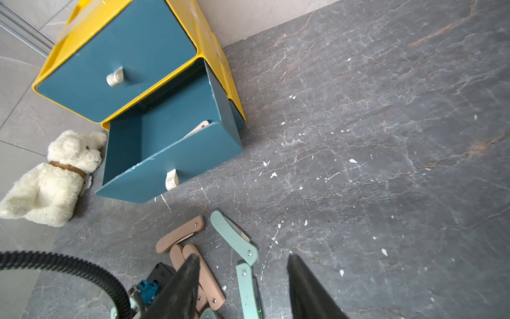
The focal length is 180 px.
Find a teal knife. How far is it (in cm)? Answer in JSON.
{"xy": [229, 230], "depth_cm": 27.4}
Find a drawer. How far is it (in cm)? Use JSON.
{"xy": [144, 42], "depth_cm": 19.5}
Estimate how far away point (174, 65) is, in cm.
22.2
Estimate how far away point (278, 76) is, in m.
0.361
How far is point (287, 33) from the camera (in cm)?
39.7
